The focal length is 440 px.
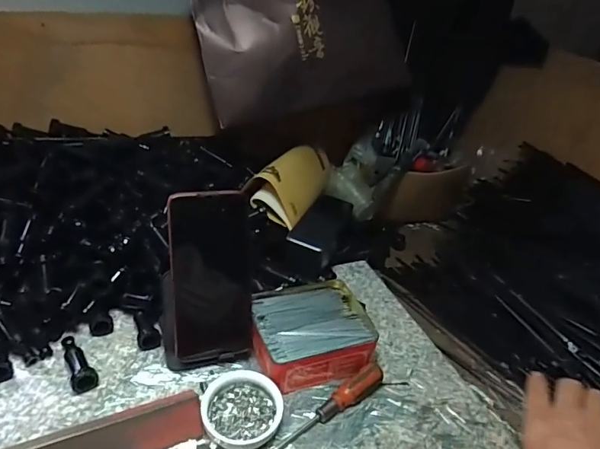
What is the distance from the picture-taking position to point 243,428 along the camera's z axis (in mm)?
399

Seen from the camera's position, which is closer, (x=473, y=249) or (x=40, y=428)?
(x=40, y=428)

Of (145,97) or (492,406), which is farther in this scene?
(145,97)

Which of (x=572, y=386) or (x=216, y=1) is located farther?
(x=216, y=1)

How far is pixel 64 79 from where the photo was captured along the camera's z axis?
59.3cm

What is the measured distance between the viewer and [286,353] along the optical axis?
0.449 meters

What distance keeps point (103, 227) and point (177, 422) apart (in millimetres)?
258

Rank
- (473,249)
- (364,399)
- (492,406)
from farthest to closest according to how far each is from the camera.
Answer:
(473,249) → (492,406) → (364,399)

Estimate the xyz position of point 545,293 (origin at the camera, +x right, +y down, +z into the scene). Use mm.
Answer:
(302, 85, 556)

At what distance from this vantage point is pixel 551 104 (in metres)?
0.706

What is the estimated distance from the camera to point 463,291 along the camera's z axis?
2.010ft

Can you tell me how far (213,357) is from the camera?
45.4cm

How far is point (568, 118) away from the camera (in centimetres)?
68.4

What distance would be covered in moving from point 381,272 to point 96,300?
1.311ft

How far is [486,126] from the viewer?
80.8cm

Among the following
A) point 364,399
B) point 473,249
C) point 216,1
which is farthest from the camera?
point 473,249

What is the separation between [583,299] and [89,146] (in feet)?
2.138

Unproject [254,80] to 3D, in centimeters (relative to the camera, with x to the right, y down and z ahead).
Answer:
(-6.1, -19.1, 58.6)

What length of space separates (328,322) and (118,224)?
28.4 centimetres

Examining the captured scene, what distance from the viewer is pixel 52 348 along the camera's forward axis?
456 mm

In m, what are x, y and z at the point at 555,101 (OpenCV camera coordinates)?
(0.395, -0.190, 0.699)

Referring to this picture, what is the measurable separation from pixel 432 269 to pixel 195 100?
44.2 cm

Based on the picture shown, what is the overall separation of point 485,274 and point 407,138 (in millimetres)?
258
